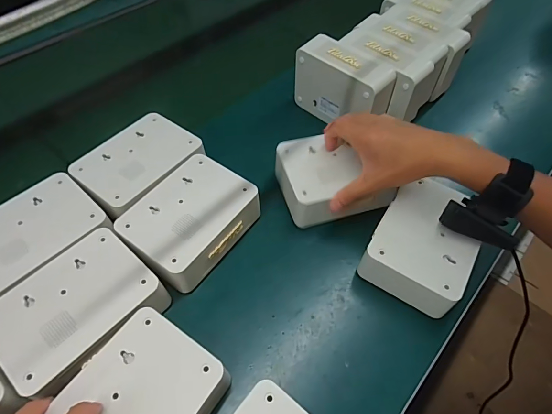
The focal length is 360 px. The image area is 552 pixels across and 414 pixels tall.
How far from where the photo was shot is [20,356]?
1.029 feet

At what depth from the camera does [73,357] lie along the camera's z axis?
31.5 centimetres

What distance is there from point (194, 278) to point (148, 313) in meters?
0.063

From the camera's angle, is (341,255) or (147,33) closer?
(341,255)

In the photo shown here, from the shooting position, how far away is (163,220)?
1.307 ft

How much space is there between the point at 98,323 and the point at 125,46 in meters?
0.653

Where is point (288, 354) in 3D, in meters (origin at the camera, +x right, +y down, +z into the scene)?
(0.014, 0.154, 0.370)

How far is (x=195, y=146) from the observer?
460 millimetres

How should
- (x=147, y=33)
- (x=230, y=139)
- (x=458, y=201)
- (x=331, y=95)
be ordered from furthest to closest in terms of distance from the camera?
1. (x=147, y=33)
2. (x=230, y=139)
3. (x=331, y=95)
4. (x=458, y=201)

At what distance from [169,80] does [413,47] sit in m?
0.418

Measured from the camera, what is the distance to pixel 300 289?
0.410 meters

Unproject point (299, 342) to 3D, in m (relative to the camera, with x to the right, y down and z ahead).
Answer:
(0.025, 0.144, 0.378)

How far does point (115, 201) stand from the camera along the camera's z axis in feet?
1.349

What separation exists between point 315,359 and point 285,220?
170mm

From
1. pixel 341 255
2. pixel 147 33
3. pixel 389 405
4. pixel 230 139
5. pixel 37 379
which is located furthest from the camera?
pixel 147 33

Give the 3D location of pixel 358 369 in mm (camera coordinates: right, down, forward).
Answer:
(85, 166, 363)

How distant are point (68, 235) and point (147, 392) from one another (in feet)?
0.612

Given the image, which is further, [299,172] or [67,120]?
[67,120]

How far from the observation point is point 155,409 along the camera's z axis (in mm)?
295

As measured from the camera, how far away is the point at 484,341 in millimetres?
718

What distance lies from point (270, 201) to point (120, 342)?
240 mm

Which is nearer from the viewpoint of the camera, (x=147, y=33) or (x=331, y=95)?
(x=331, y=95)

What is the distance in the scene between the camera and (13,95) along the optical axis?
0.664 metres
